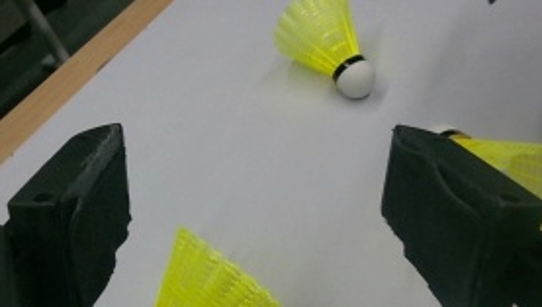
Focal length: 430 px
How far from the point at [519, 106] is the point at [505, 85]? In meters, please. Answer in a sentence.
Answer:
As the crow flies, the point at [505, 85] to the point at [519, 106] is 0.022 metres.
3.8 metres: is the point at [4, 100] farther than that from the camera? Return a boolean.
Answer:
False
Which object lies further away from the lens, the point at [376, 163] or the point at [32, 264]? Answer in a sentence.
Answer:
Of the point at [376, 163] and the point at [32, 264], the camera is farther from the point at [376, 163].
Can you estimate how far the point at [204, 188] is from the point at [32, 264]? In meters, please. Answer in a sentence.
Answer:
The point at [32, 264] and the point at [204, 188] are 0.219 metres apart.
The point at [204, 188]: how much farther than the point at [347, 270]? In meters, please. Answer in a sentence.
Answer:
The camera's distance to the point at [204, 188] is greater than its distance to the point at [347, 270] by 0.060 metres.
